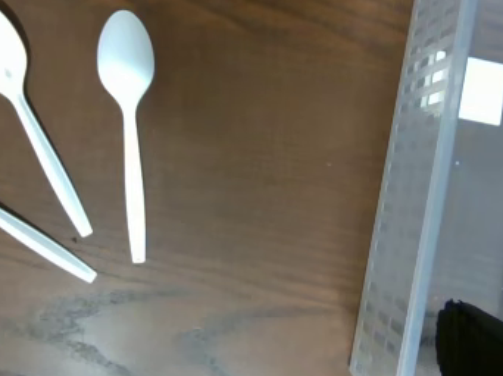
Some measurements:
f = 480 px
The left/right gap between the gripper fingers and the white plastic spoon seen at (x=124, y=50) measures 5.5 centimetres to the left.
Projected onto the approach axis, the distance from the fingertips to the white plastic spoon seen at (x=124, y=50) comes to 24.5 centimetres.
